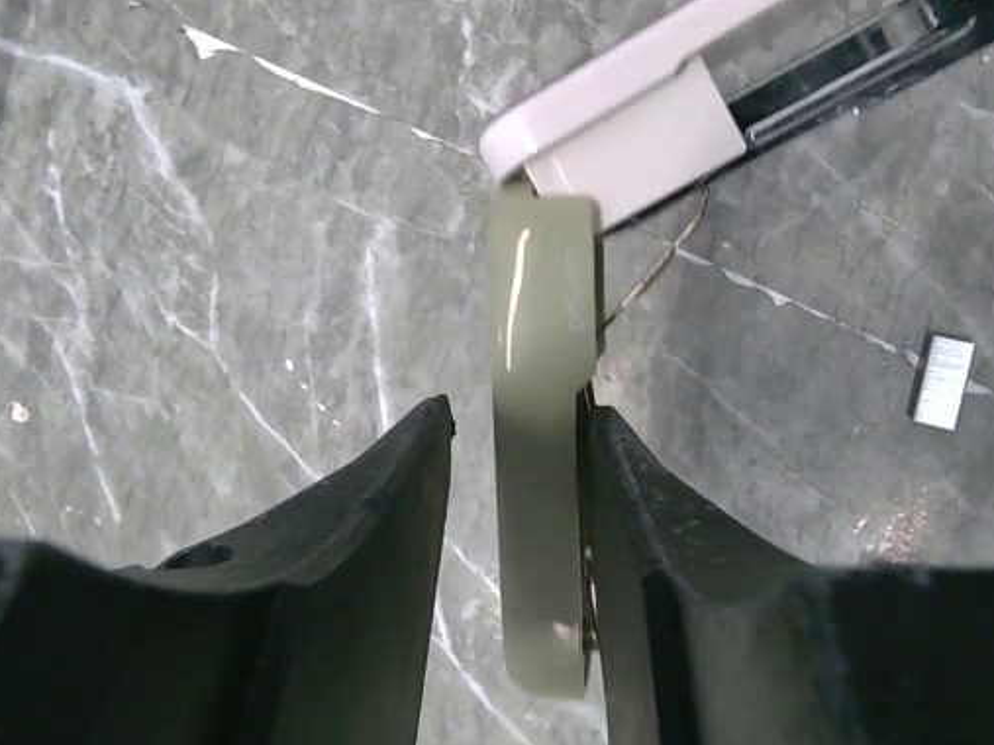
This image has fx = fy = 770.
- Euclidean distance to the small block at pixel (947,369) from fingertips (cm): 15
